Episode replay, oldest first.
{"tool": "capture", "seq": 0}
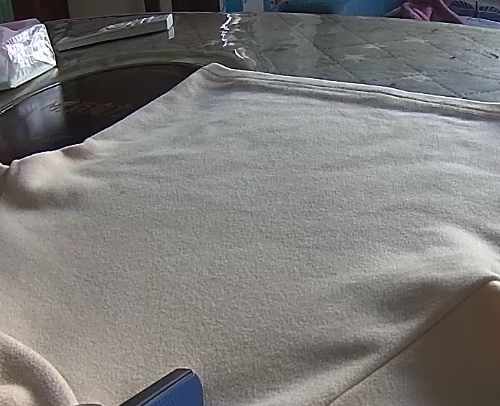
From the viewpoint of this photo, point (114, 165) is 31cm away.
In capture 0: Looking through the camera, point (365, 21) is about 58cm away.
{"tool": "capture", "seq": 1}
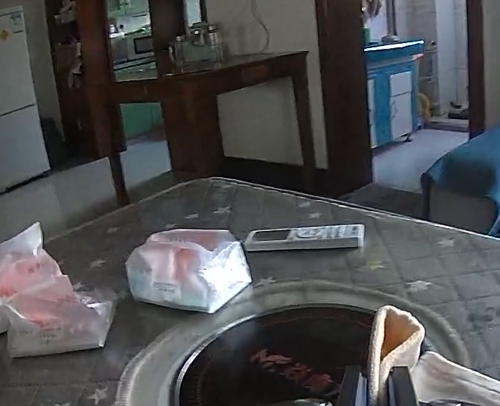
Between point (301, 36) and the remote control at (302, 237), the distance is 211cm.
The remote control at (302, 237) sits 69cm from the camera.
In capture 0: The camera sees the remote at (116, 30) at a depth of 66cm.
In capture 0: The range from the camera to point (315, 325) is 17cm.
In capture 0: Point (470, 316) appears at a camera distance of 15cm.
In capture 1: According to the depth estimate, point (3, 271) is 62cm from the camera.
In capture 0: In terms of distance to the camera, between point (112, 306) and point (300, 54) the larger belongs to point (300, 54).
